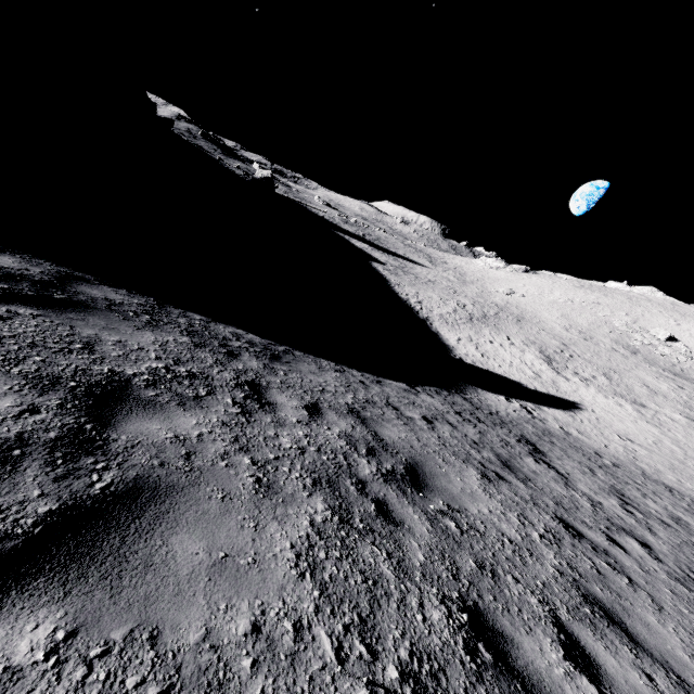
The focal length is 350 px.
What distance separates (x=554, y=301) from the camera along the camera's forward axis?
58.2 m

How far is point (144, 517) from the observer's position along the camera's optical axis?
2.35m

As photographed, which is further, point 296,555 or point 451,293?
point 451,293

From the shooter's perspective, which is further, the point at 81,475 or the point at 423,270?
the point at 423,270

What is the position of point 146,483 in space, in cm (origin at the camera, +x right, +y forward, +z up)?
(-152, 264, -104)

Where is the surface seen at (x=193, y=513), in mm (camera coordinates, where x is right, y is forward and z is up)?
(-1141, 2580, -1238)

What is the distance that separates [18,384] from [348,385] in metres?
6.38

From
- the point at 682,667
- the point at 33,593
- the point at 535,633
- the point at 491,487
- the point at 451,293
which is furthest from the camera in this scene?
the point at 451,293

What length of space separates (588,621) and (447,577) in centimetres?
169

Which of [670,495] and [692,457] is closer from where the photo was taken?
[670,495]

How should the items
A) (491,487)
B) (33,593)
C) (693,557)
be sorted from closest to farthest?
(33,593) → (491,487) → (693,557)

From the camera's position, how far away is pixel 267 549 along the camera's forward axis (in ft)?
8.48

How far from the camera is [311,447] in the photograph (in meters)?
4.48

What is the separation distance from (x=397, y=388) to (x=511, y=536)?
6.88 meters

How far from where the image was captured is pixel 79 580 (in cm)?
182

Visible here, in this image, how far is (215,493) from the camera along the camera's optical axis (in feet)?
9.43

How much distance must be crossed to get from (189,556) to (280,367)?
5254 millimetres

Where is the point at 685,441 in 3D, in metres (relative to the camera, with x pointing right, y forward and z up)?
(20.42, 20.91, -5.72)

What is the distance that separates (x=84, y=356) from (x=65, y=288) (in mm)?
2494

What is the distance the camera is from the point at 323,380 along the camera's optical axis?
26.4 ft

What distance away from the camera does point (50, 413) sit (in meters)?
2.86

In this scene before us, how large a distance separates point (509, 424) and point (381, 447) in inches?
402

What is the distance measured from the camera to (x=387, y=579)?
2.88m
